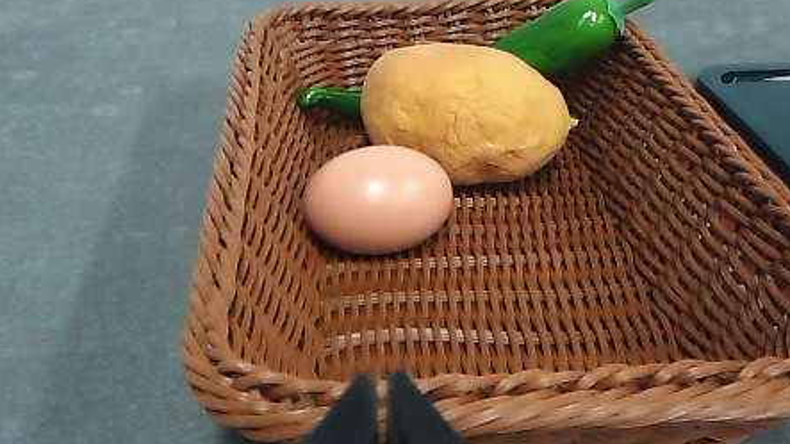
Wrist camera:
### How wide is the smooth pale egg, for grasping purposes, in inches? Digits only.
2.3

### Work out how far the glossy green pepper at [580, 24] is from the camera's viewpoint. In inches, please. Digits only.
15.3

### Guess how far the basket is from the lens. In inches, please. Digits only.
12.0

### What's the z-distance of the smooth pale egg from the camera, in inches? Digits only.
12.3

